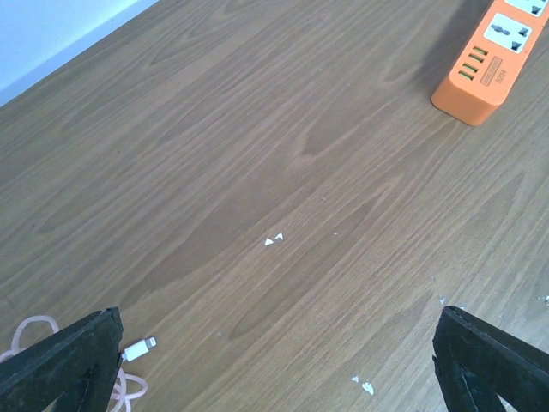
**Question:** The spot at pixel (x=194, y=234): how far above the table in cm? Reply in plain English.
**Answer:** Its height is 0.0 cm.

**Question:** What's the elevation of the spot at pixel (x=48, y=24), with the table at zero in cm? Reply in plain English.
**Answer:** Its height is 2.3 cm.

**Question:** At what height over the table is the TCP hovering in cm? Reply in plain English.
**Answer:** I'd estimate 15.6 cm.

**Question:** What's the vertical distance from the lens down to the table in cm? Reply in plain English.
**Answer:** It's 25.7 cm up.

